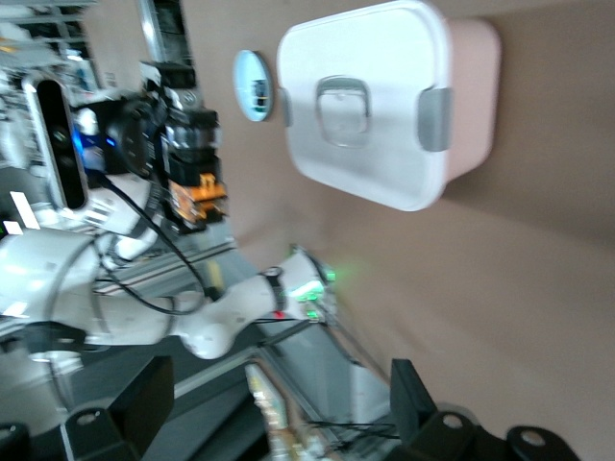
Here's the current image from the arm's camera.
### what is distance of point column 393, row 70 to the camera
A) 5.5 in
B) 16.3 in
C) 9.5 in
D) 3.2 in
B

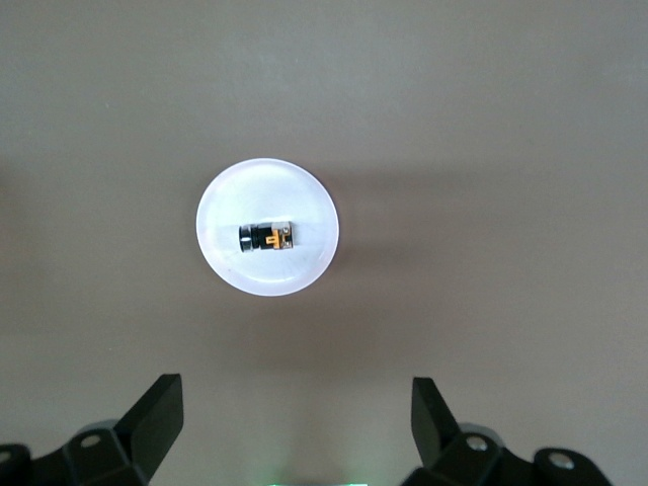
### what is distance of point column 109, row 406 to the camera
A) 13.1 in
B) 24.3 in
B

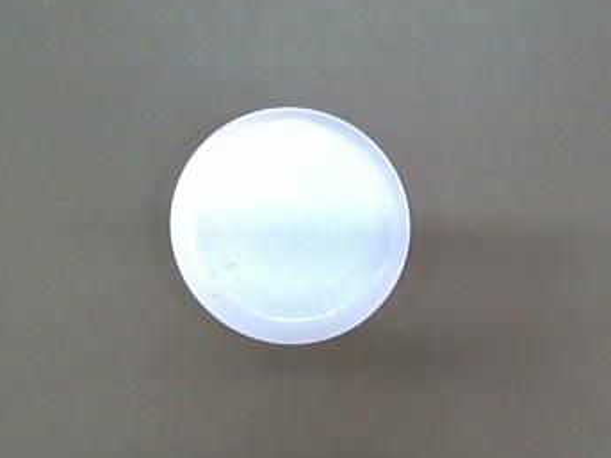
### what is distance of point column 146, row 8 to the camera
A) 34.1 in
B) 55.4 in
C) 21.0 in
C

